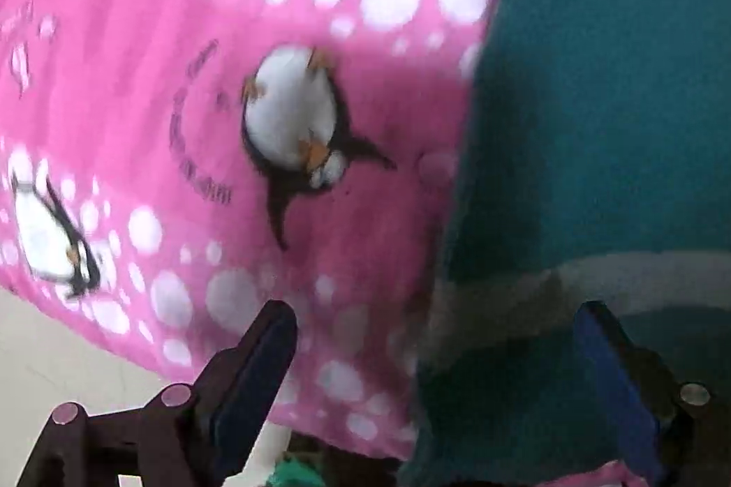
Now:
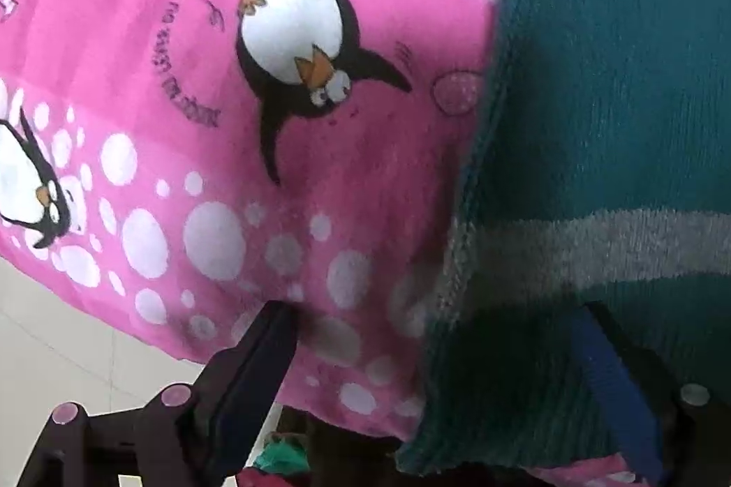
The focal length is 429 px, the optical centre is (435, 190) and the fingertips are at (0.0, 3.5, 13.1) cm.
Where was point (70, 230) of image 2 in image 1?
[101, 286]
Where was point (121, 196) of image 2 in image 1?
[148, 261]
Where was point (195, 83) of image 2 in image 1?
[208, 164]
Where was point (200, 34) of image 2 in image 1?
[209, 118]
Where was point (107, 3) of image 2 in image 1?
[121, 86]
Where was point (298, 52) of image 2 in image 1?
[297, 136]
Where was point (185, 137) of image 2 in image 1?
[203, 213]
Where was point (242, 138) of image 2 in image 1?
[253, 213]
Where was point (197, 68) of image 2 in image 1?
[208, 150]
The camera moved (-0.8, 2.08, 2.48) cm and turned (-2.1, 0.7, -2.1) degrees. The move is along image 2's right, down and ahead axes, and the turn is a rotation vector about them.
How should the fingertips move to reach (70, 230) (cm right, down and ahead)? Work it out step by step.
In image 1: (101, 286)
Lens distortion: too large to triangulate
Depth ≈ 15.4 cm
Right of the camera ≈ -18.0 cm
Down from the camera ≈ 2.0 cm
From the fingertips = (right, down, depth) - fingertips = (-18.0, 2.0, 15.4) - (0.0, 3.5, 13.1) = (-18.0, -1.5, 2.3) cm
Between the fingers? no
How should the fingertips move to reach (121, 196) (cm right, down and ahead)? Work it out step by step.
In image 1: (148, 261)
Lens distortion: too large to triangulate
Depth ≈ 14.8 cm
Right of the camera ≈ -13.5 cm
Down from the camera ≈ 0.2 cm
From the fingertips = (right, down, depth) - fingertips = (-13.5, 0.2, 14.8) - (0.0, 3.5, 13.1) = (-13.5, -3.3, 1.7) cm
Between the fingers? no
